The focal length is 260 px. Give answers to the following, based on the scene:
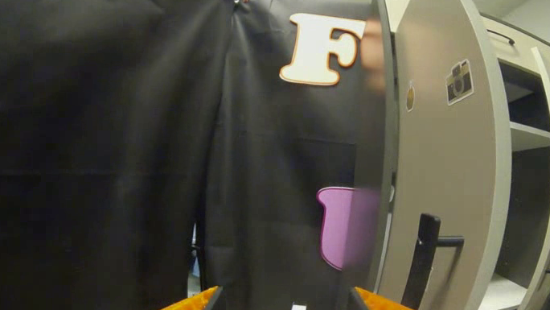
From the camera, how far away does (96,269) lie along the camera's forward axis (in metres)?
0.303

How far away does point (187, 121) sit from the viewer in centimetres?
58.3

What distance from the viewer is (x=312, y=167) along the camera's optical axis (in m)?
0.749

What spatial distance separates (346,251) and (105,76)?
69.9 centimetres

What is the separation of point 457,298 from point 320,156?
63.0 cm

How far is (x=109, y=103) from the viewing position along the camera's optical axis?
1.141ft

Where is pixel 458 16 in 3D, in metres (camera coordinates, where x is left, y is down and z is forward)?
(-0.167, -0.155, 0.161)

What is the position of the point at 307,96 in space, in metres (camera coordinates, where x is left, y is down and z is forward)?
(-0.096, -0.203, 0.755)

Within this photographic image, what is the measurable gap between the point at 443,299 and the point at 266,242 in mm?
642

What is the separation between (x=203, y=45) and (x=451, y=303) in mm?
757

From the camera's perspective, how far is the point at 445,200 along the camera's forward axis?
19.8 cm

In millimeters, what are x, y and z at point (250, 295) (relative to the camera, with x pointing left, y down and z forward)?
(89, 525, 737)

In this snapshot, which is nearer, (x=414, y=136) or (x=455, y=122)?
(x=455, y=122)

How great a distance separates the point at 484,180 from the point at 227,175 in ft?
2.134

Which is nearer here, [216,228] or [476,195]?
[476,195]

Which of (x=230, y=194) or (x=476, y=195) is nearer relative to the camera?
(x=476, y=195)

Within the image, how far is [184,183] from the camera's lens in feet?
1.886

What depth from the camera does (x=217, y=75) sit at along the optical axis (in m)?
0.712

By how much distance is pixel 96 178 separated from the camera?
1.080 feet

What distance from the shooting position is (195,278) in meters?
0.677

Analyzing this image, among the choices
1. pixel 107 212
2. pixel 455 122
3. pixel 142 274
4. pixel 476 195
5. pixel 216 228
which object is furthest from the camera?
pixel 216 228

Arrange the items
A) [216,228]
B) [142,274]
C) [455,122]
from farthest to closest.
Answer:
[216,228] > [142,274] > [455,122]

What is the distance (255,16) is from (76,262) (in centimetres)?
95.1
